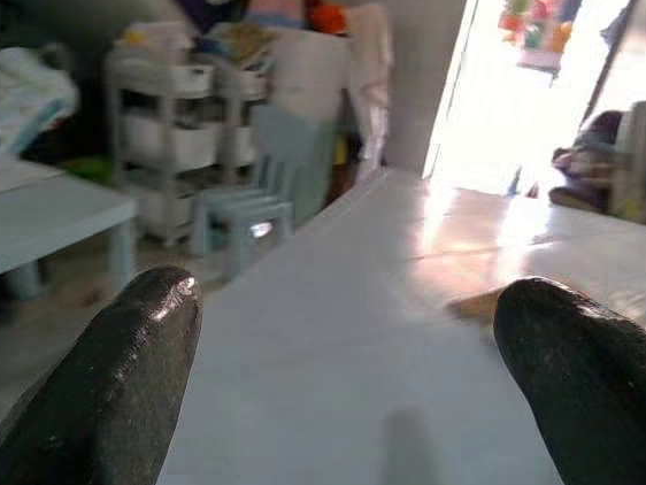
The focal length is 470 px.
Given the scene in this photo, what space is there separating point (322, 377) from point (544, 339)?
0.779 feet

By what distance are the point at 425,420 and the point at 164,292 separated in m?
0.241

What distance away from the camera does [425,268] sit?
1.626ft

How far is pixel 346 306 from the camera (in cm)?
39.9

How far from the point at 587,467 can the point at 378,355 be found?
269 millimetres

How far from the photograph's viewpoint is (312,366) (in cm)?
31.6

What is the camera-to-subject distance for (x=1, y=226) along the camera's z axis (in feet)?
3.181

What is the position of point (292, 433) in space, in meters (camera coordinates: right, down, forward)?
(-0.017, 0.106, 0.256)

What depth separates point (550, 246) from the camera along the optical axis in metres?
0.634

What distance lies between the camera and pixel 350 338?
353 mm

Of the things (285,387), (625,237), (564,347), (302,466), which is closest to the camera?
(564,347)

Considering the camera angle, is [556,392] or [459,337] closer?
[556,392]

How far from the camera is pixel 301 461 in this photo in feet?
0.786

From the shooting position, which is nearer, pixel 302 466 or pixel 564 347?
pixel 564 347

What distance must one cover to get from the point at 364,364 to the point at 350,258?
0.179 metres

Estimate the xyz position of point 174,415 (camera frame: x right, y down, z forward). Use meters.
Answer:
(-0.028, 0.032, 0.086)

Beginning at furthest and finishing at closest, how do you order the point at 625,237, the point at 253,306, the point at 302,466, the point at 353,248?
the point at 625,237
the point at 353,248
the point at 253,306
the point at 302,466

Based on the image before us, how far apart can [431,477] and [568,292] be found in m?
0.195

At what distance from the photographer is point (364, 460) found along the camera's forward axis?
24.8 centimetres

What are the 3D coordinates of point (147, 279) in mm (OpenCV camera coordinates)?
(-34, 7, 89)

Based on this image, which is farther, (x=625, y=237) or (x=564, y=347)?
(x=625, y=237)

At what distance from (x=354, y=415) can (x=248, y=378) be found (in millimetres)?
70

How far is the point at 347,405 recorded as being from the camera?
0.286 m
